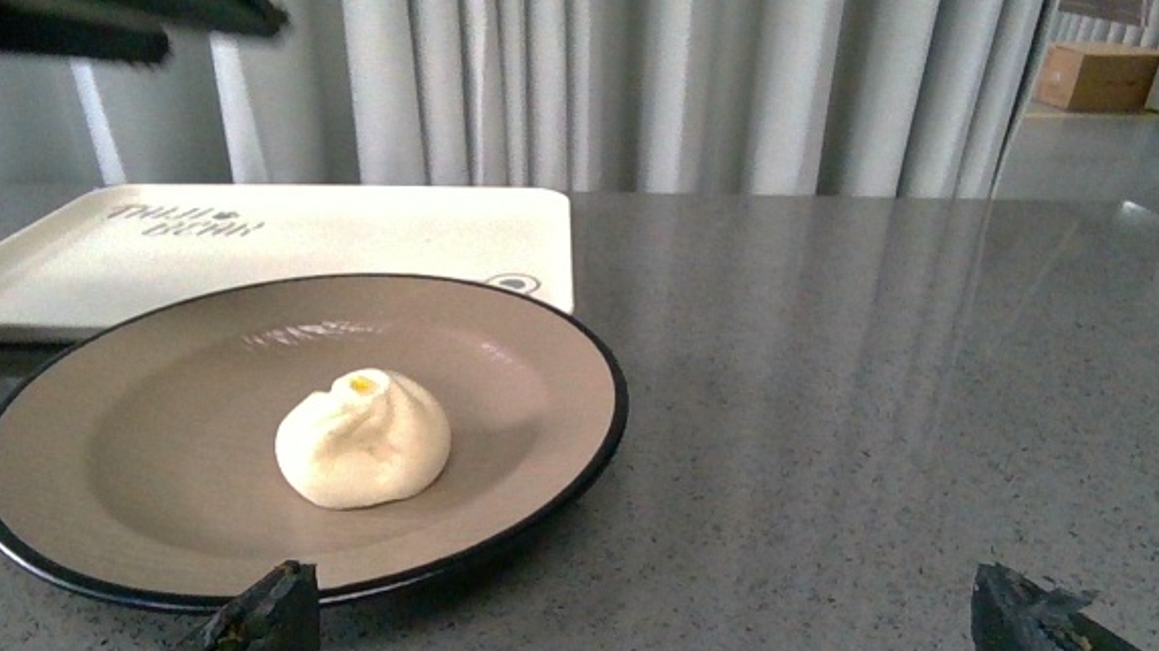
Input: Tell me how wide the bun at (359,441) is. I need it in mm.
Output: 60mm
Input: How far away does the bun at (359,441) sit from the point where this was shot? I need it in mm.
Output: 263mm
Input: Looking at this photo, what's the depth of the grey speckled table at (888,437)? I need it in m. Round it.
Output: 0.37m
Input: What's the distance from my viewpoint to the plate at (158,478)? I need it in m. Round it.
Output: 0.29m
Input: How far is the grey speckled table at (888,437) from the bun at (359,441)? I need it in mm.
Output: 239mm
